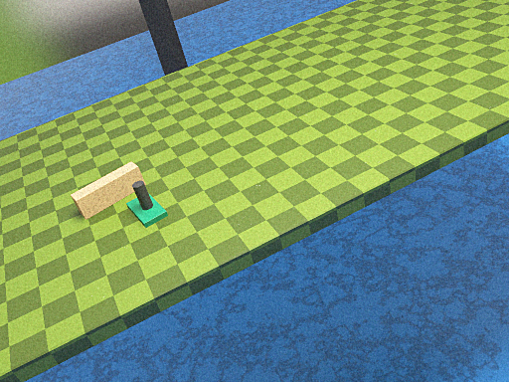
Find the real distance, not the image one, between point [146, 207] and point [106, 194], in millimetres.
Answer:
90 mm
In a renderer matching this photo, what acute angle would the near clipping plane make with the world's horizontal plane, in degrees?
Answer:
56°
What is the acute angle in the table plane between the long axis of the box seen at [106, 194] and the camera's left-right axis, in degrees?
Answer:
38°
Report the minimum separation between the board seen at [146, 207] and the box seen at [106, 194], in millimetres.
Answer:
32 mm
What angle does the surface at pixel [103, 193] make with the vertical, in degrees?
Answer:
0°
